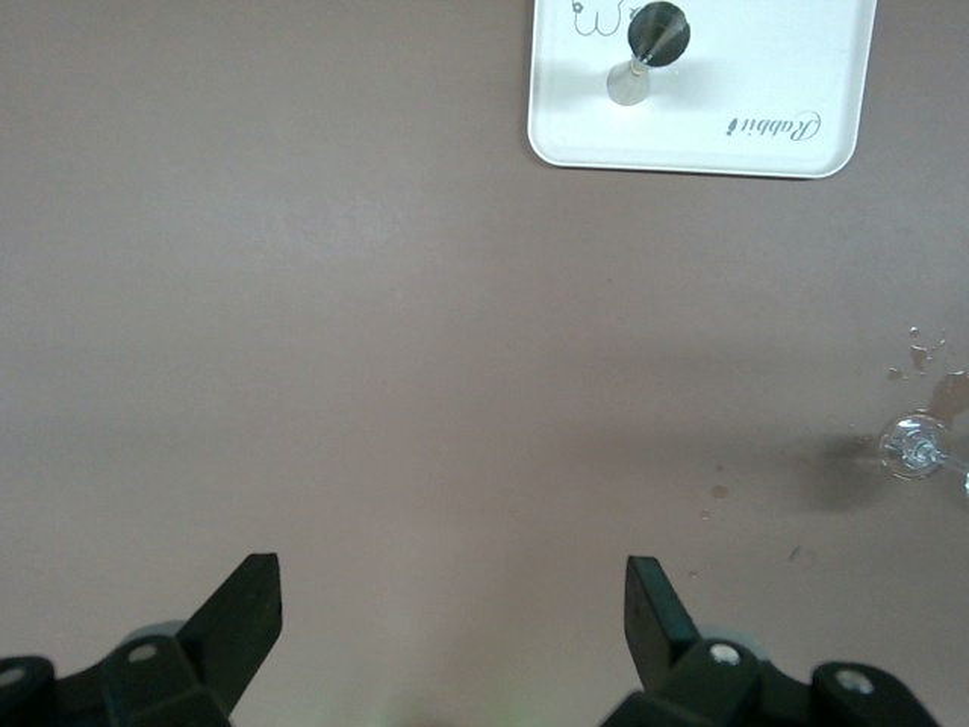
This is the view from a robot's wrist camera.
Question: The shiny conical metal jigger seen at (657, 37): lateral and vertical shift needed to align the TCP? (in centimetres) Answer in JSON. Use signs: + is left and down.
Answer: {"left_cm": -13.8, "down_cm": -28.9}

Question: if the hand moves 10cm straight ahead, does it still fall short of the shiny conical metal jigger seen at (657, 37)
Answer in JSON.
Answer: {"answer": true}

